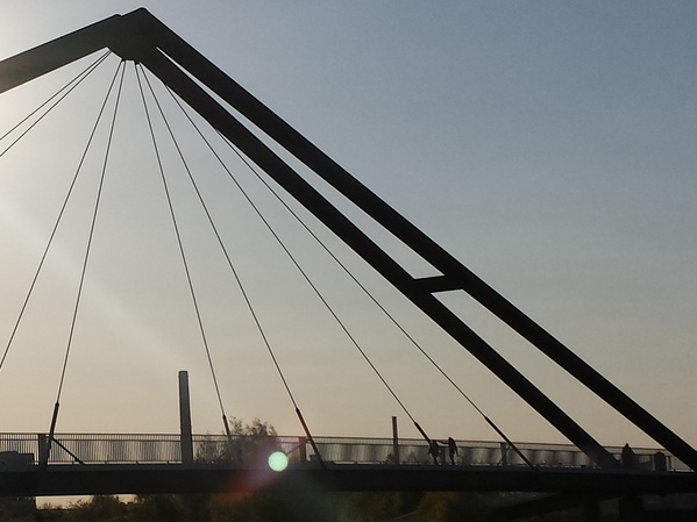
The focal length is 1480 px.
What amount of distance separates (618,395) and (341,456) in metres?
8.82

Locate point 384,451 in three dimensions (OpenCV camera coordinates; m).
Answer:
(1.04, 5.93, 46.71)

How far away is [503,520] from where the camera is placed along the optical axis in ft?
175

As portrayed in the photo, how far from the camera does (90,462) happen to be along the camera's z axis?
126 feet

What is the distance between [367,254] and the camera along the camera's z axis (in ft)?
109

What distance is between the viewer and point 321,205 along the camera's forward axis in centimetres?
3172

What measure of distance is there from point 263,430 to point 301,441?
24.9 metres

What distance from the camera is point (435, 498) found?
53221mm

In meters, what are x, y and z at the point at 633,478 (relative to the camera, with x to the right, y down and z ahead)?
(9.29, 7.30, 51.92)

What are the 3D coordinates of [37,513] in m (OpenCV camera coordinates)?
(-11.68, 9.62, 54.86)

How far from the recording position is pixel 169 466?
39.6 m

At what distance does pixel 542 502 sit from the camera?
176 ft

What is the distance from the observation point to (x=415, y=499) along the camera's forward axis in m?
58.4

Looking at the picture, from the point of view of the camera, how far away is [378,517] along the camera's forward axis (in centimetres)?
5640

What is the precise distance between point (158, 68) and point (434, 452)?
23854mm

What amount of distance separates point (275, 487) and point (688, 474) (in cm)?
1639
